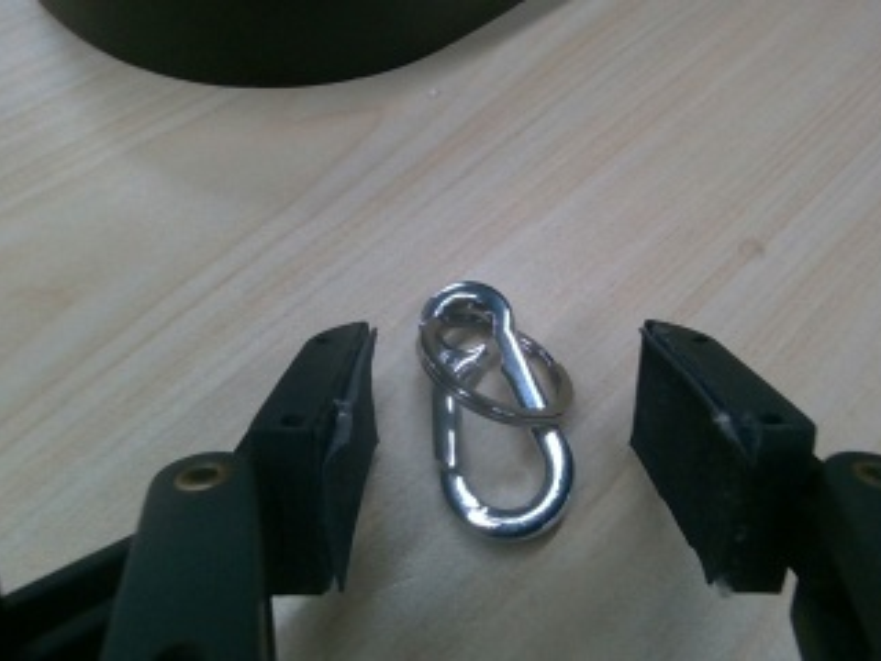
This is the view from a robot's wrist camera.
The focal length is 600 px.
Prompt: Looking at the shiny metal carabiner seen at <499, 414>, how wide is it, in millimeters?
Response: Roughly 26 millimeters.

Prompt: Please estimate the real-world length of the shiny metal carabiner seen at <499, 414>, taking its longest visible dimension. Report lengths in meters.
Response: Around 0.048 meters long.

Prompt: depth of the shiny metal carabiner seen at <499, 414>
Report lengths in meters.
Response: Looks like 0.108 meters.

